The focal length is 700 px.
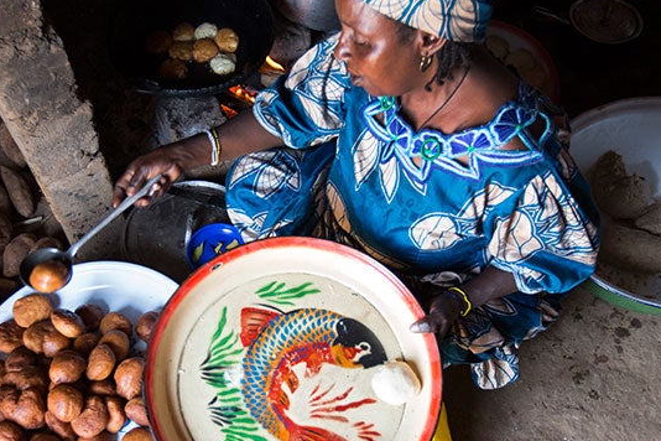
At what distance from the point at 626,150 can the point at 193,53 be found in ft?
6.20

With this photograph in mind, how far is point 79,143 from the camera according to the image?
7.51 feet

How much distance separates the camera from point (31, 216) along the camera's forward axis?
283cm

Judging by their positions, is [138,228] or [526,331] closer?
[526,331]

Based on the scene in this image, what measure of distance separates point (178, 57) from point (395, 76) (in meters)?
1.61

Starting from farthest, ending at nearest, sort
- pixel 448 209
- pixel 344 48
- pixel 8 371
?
pixel 8 371, pixel 448 209, pixel 344 48

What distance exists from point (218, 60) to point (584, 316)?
1863 mm

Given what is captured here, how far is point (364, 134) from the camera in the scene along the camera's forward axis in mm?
1930

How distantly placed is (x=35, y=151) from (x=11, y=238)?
26.4 inches

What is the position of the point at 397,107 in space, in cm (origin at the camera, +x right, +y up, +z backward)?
(17, 29, -181)

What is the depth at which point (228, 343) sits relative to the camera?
185cm

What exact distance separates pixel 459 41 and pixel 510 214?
0.52 meters

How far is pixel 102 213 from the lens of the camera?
2622mm

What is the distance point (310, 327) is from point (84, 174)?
1.07m

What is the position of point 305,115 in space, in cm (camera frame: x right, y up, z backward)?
(-8, 32, -213)

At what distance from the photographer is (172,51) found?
2.96 m

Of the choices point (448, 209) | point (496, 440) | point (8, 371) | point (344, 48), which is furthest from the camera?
point (496, 440)

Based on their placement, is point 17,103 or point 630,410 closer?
point 17,103

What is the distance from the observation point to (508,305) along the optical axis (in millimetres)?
2151

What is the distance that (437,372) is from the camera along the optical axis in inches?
70.9

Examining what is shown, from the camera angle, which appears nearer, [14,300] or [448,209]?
[448,209]

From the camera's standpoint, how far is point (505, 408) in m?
2.71

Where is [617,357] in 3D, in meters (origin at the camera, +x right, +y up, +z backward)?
(1.15, -0.56, -2.88)
